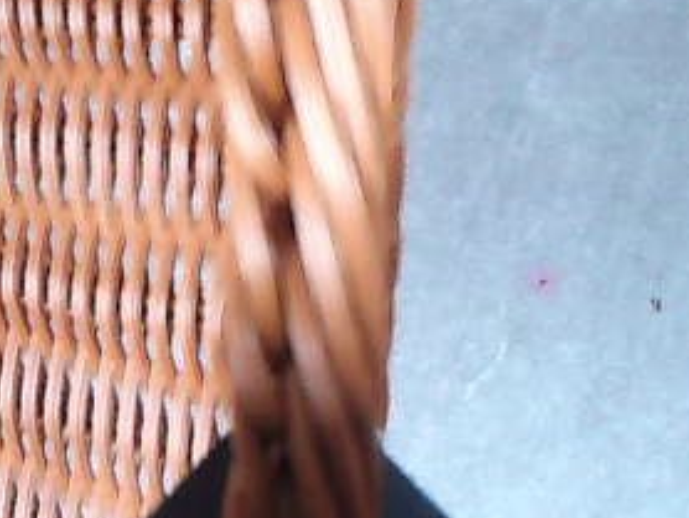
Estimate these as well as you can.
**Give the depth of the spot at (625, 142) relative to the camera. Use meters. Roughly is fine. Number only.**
0.38

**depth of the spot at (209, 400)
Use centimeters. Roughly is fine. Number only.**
17

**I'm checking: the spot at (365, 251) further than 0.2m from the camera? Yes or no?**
no

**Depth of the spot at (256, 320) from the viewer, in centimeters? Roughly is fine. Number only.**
9

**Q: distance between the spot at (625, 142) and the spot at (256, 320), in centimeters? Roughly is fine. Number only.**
31

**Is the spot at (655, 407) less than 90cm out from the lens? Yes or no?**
yes

